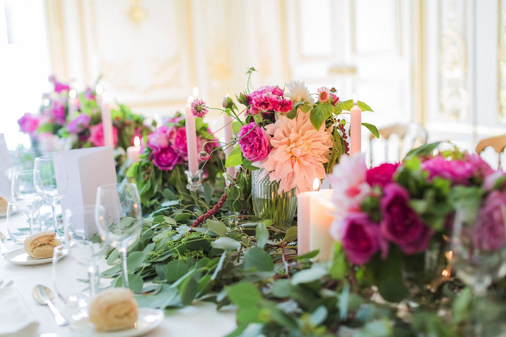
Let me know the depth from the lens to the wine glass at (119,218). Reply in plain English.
In camera coordinates, the wine glass at (119,218) has a depth of 1.25 meters.
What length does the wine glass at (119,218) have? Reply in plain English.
Tip to tip, the wine glass at (119,218) measures about 0.17 meters.
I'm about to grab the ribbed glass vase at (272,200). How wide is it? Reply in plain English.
The true width of the ribbed glass vase at (272,200) is 0.10 meters.
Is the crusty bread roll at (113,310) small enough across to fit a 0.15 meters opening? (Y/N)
Y
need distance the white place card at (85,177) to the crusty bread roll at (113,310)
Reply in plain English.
Straight-line distance, the white place card at (85,177) to the crusty bread roll at (113,310): 0.55 meters.
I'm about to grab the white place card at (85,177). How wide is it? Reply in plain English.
The real width of the white place card at (85,177) is roughly 0.13 meters.
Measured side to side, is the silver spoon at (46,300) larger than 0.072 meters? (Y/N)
N
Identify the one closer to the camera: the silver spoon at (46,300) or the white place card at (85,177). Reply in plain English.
In the comparison between the silver spoon at (46,300) and the white place card at (85,177), the closer to the camera is the silver spoon.
